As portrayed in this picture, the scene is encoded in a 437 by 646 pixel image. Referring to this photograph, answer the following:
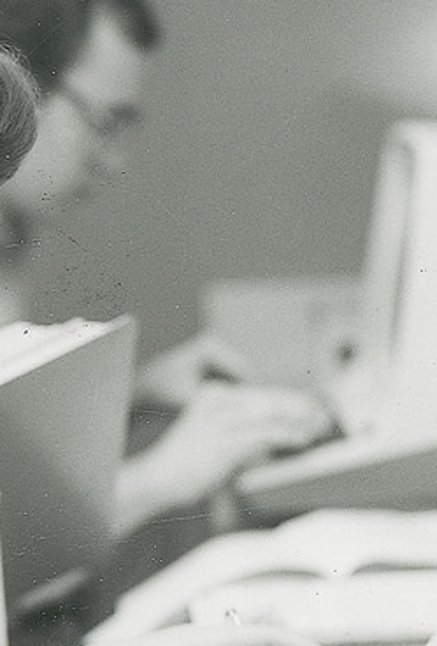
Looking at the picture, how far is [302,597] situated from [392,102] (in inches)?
79.7

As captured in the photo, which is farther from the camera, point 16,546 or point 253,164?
point 253,164

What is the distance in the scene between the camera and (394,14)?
125 inches

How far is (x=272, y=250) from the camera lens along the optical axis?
313 centimetres

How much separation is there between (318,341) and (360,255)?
341mm

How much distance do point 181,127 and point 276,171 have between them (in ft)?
1.09

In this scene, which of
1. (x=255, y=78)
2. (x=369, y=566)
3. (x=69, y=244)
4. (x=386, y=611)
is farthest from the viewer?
(x=255, y=78)

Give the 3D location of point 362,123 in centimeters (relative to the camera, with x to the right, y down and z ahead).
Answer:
(31, -43, 325)

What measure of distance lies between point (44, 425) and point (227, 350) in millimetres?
1591

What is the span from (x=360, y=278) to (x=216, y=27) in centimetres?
70

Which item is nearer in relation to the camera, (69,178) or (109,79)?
(69,178)

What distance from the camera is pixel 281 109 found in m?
3.15

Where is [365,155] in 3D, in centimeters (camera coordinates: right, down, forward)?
(32, -36, 322)

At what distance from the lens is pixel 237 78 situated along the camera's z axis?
298 centimetres

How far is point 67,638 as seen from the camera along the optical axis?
131 centimetres

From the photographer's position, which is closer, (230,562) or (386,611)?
(386,611)

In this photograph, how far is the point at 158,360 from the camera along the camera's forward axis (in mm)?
2591

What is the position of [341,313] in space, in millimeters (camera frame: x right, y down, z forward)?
(237, -18, 2826)

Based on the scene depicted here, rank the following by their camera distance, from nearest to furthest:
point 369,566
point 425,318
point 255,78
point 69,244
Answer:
point 69,244
point 369,566
point 425,318
point 255,78

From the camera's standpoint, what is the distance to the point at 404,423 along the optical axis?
6.94 ft

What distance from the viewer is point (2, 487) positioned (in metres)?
1.18

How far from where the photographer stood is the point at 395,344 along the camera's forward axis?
7.45 feet

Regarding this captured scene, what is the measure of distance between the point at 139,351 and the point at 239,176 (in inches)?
38.3
